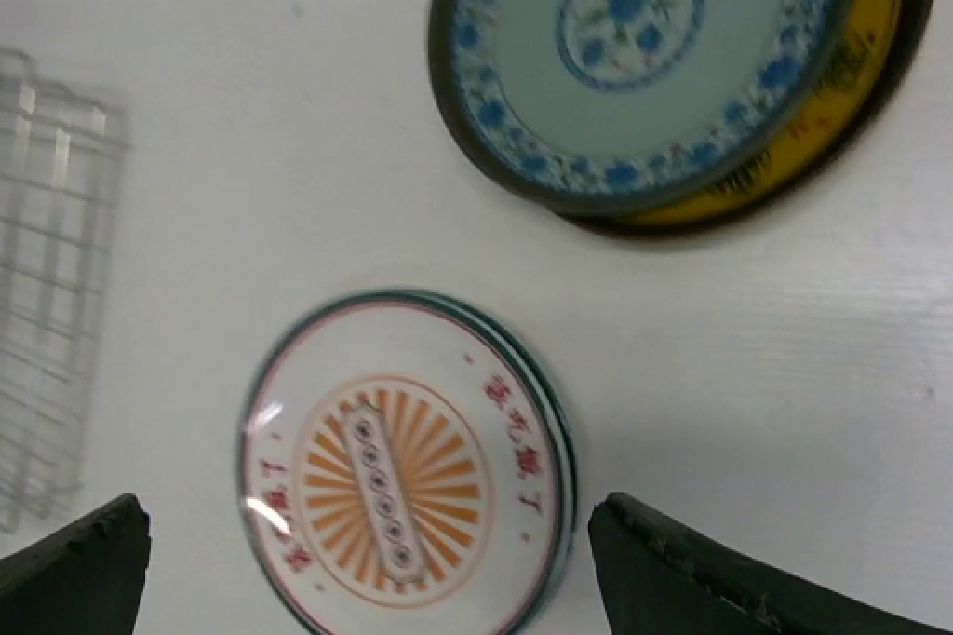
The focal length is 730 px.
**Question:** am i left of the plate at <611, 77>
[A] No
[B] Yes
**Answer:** B

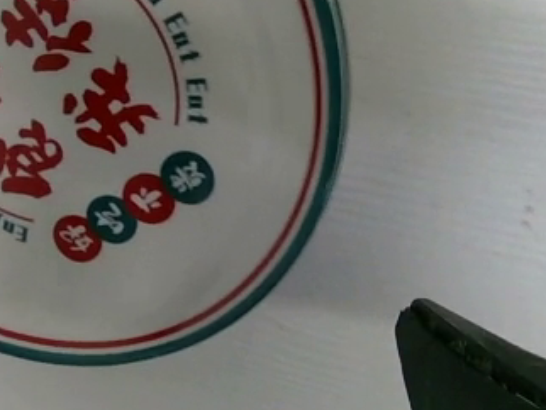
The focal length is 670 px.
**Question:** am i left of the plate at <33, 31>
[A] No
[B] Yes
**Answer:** A

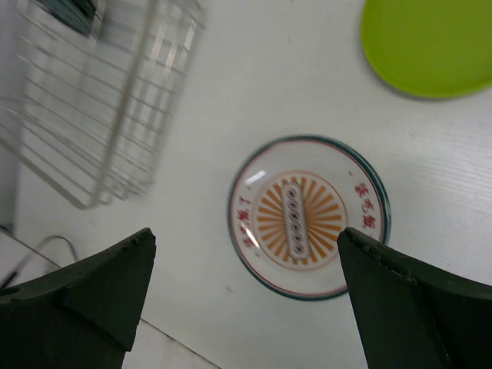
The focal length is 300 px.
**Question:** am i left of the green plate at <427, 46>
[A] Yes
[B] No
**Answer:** A

